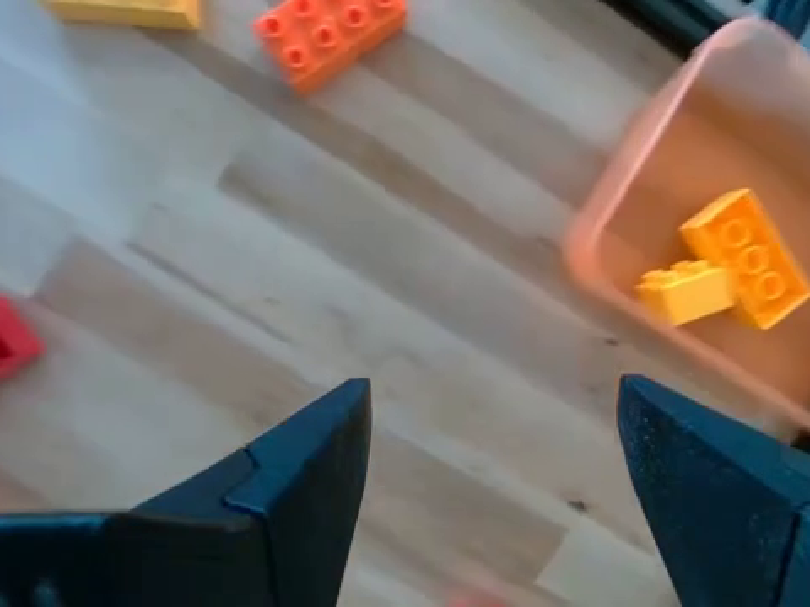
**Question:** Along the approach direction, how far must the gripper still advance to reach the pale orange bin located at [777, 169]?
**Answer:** 8.2 in

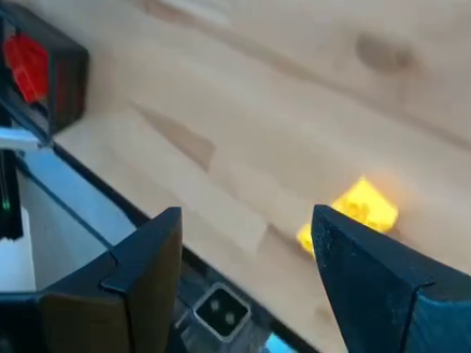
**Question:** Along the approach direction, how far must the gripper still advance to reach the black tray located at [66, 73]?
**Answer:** 10.3 in

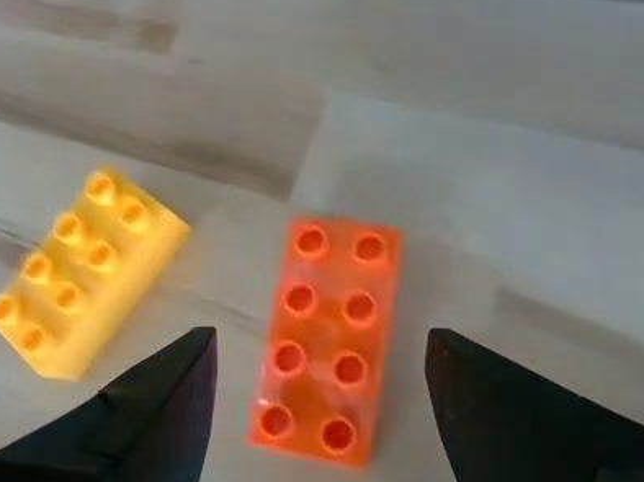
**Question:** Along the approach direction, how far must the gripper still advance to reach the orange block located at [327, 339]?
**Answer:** 1.1 in

